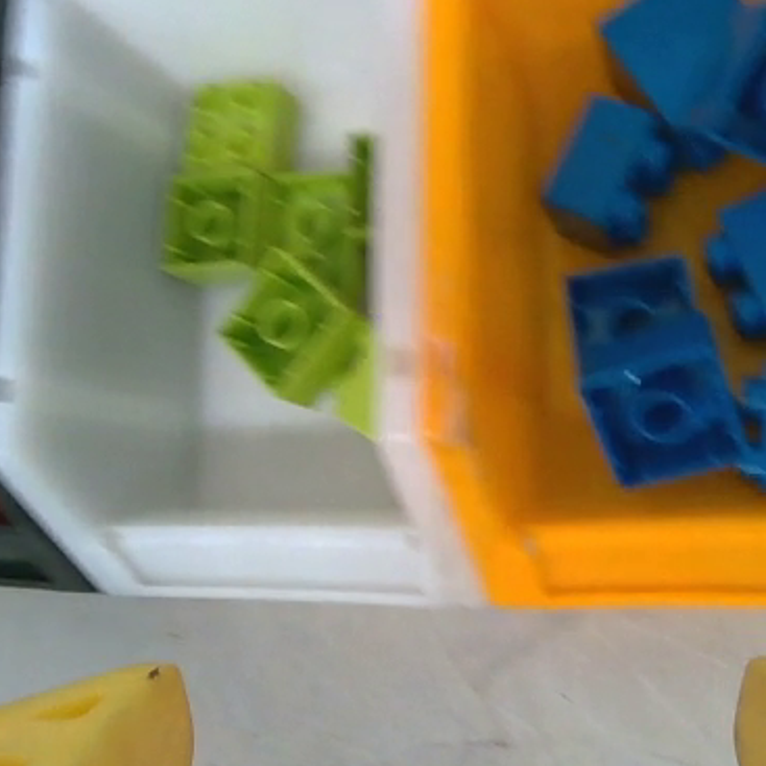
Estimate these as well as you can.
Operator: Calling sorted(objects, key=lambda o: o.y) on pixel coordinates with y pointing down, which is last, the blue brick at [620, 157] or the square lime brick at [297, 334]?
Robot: the square lime brick
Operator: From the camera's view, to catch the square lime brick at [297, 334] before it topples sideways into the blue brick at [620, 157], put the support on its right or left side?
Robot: right
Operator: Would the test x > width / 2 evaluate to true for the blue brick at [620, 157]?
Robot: yes
